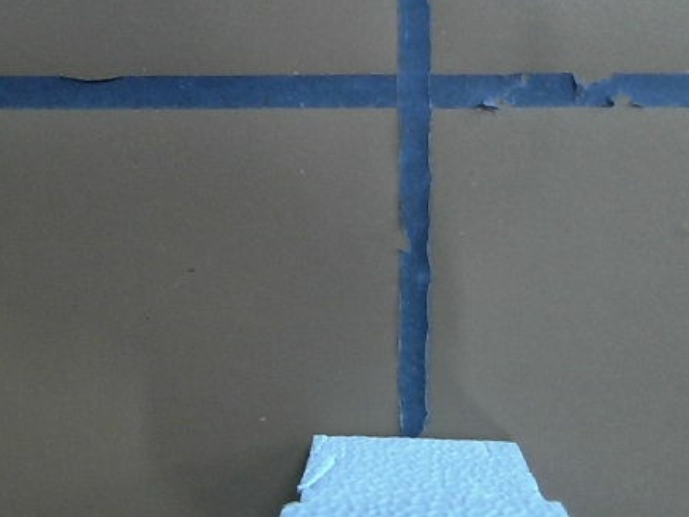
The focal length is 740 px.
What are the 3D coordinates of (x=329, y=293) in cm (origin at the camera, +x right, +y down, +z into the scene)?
(-0.4, 1.0, 22.0)

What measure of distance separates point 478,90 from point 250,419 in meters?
0.12

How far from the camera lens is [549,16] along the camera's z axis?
0.21 metres

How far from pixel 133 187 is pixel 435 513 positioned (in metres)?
0.13

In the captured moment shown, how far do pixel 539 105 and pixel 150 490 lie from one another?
0.16 metres

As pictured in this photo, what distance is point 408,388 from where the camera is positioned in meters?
0.22

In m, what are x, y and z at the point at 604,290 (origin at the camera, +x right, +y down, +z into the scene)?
(0.077, 0.009, 0.216)

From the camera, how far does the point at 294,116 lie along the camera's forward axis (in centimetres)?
21.8

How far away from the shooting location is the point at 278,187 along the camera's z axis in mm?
219

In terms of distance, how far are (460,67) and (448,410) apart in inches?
4.01

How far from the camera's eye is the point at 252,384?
0.731 ft

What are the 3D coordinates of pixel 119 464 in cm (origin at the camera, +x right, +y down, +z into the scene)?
(-6.8, 6.2, 22.6)

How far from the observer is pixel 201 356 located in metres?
0.22

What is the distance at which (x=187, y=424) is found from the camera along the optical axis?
0.22 m

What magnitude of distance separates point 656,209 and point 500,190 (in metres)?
0.05

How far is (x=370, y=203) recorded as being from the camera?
21.8 cm

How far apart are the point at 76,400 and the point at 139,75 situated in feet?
0.33

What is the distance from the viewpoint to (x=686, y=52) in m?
0.21
